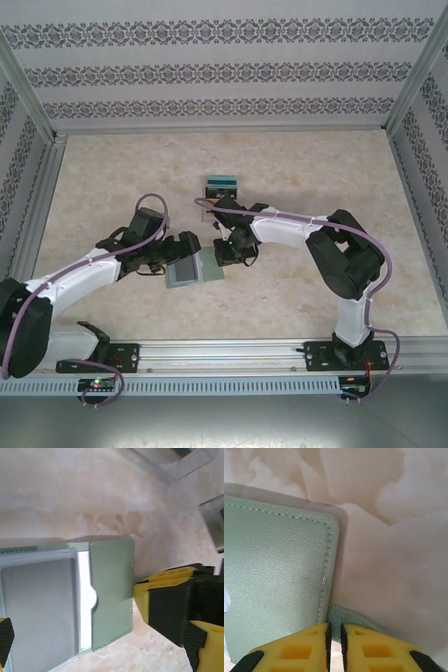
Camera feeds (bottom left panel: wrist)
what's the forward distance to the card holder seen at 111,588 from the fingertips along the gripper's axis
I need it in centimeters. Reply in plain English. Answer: Along the gripper's pointing direction, the card holder seen at 111,588 lies ahead of the fingertips by 8.5 cm.
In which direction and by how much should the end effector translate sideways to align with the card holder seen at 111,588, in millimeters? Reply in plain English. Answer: The TCP must translate sideways to align with the card holder seen at 111,588, by 14 mm right.
